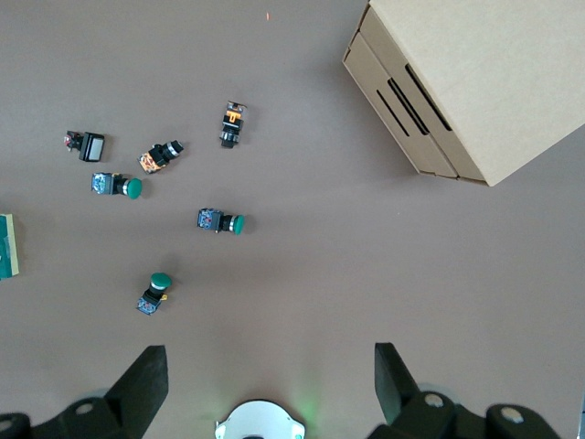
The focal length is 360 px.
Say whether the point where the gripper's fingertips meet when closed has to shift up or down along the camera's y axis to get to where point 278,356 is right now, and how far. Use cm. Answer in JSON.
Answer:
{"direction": "down", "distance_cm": 21.9}

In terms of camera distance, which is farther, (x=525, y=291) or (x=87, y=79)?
(x=525, y=291)

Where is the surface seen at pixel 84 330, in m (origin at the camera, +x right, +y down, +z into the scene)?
(-0.433, 0.226, 0.722)

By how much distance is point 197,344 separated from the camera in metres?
0.72

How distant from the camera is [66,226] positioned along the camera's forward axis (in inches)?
26.72

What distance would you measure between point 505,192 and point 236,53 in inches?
21.68

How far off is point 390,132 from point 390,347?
555 millimetres

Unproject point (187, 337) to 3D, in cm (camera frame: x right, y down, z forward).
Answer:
(-21.9, 23.9, 72.1)

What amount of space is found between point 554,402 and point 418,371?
0.980 feet

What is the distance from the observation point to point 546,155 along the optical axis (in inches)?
25.16

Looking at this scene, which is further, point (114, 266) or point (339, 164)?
point (114, 266)

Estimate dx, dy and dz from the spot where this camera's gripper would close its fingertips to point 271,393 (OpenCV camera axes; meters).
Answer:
(-0.039, 0.305, 0.580)

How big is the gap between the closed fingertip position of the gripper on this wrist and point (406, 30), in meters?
0.36

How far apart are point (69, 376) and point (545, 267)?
39.26 inches

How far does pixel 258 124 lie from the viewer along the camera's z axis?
636 millimetres

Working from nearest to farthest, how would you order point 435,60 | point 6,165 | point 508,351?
1. point 435,60
2. point 6,165
3. point 508,351

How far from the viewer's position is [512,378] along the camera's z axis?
0.73 meters

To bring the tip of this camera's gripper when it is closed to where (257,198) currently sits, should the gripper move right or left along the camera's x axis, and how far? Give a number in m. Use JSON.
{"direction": "left", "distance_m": 0.059}

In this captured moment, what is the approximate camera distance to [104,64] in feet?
2.03

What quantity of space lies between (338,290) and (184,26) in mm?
555

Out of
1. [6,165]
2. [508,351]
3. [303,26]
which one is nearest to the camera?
[303,26]

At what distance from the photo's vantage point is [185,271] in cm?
69.3

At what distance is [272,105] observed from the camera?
0.63 metres

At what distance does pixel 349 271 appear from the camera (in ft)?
2.26

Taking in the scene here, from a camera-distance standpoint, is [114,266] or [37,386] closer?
[114,266]

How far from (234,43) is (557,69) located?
1.554ft

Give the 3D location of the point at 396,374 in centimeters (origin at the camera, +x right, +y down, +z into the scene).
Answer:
(3.5, 5.3, 12.1)
